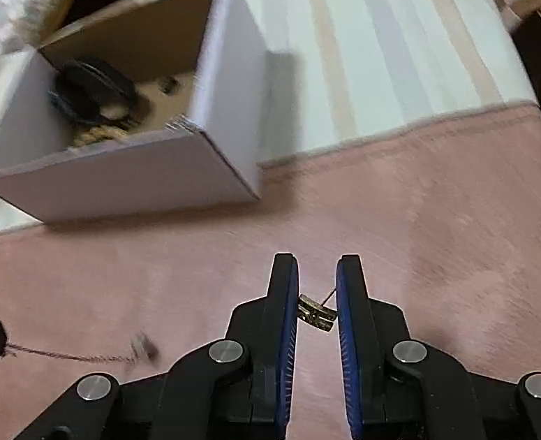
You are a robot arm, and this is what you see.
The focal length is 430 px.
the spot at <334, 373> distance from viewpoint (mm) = 187
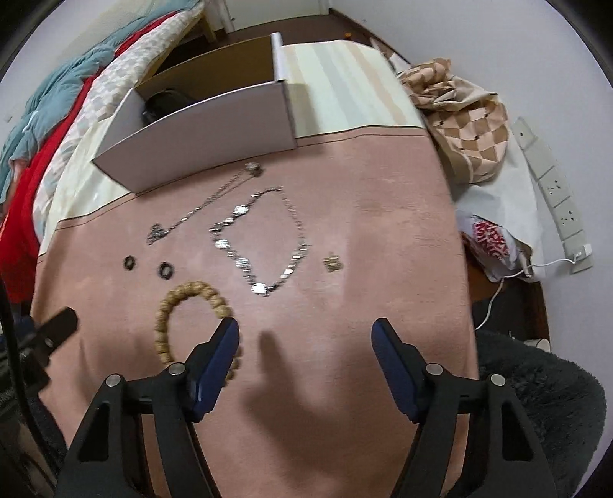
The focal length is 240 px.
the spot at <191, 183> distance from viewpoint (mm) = 186
